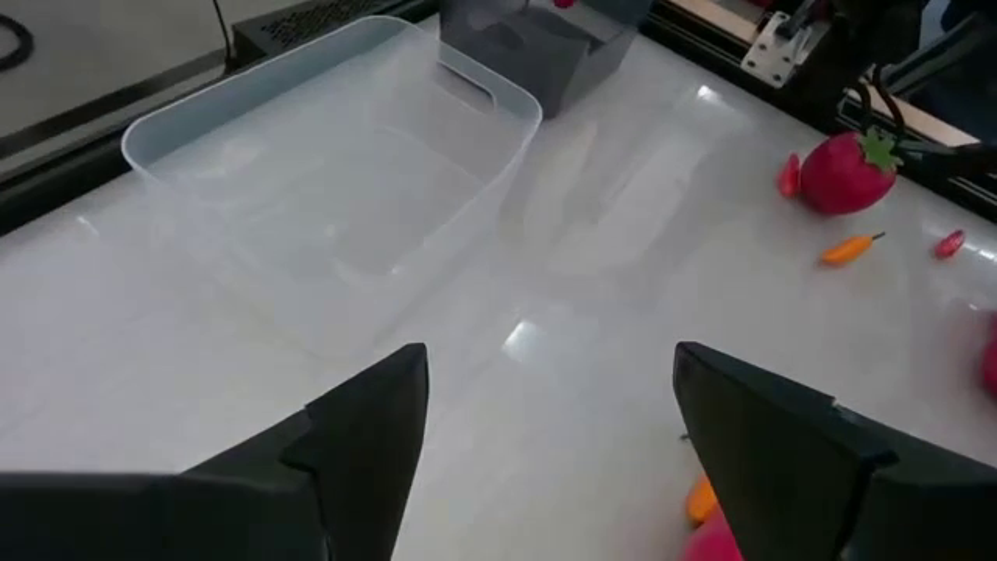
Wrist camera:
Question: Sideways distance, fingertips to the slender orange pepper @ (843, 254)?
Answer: It comes to 263mm right.

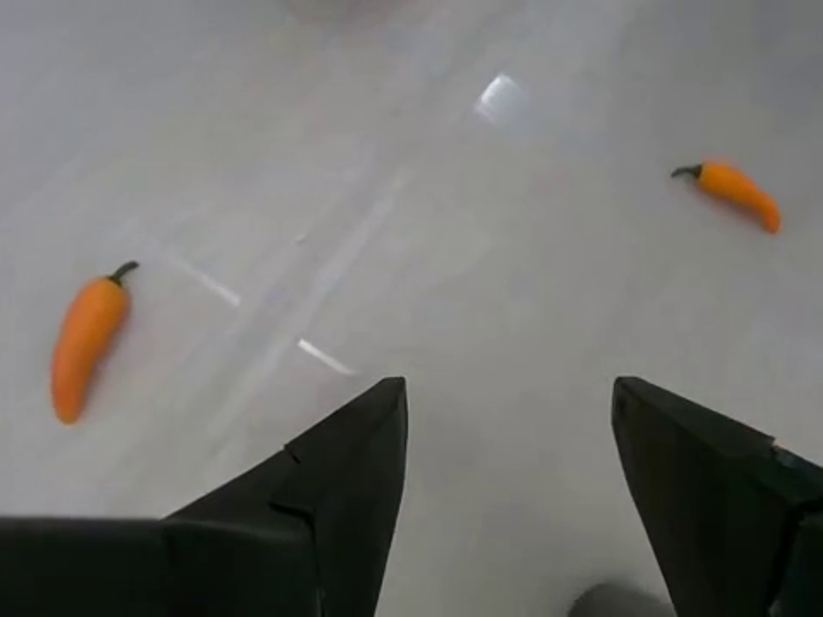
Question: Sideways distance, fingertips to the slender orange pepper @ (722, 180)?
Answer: It comes to 121mm right.

